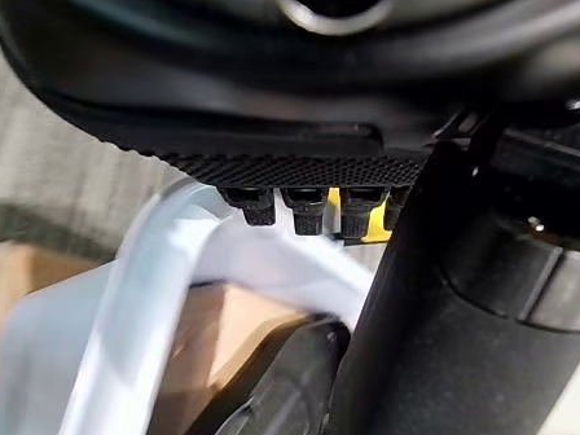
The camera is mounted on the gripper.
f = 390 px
What's nearer the camera in this picture, the surface at (578, 146) or the surface at (133, 377)? Use a full sentence.
Answer:
When the surface at (578, 146) and the surface at (133, 377) are compared by distance to the camera, the closer is the surface at (578, 146).
How far is the surface at (106, 130) to the surface at (214, 231)? Use a full sentence.
Answer:
Between the surface at (106, 130) and the surface at (214, 231), the distance is 135 mm.
Give me the depth of the surface at (88, 420). Use a full sentence.
Answer:
The distance from the camera to the surface at (88, 420) comes out to 163 mm.
How much is the distance from the surface at (578, 146) to the surface at (545, 383)? Use a full sentence.
Answer:
A straight line from the surface at (578, 146) to the surface at (545, 383) would be 35 mm long.
How far would I have to move to get from the surface at (33, 234) to the surface at (133, 377) in a straight line? Use a full sentence.
Answer:
Measured in 3D, the distance from the surface at (33, 234) to the surface at (133, 377) is 516 mm.
